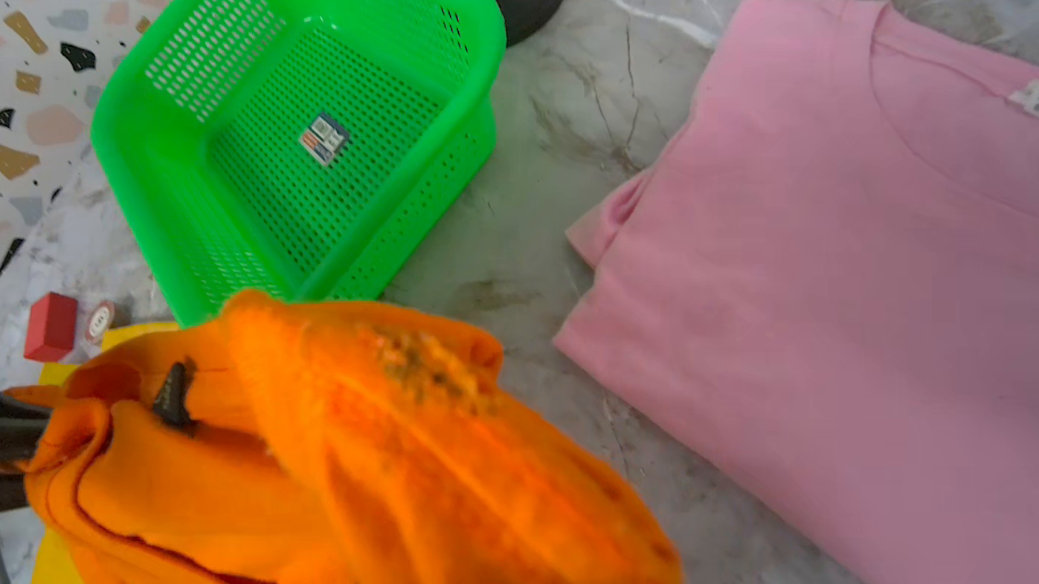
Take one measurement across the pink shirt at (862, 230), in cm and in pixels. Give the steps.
Actual span: about 27.5 cm
Endpoints: (862, 0), (862, 579)
Apparent span = 579 - 0 = 579 px
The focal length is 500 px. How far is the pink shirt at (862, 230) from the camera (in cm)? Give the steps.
Distance from the camera = focal length * actual span / apparent span = 500 * 27.5 / 579 = 23.7 cm
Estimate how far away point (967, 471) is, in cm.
20.3
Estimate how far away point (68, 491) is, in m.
0.165
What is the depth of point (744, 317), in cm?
25.7
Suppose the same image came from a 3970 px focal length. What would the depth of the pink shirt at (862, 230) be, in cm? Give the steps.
Distance from the camera = focal length * actual span / apparent span = 3970 * 27.5 / 579 = 188.6 cm
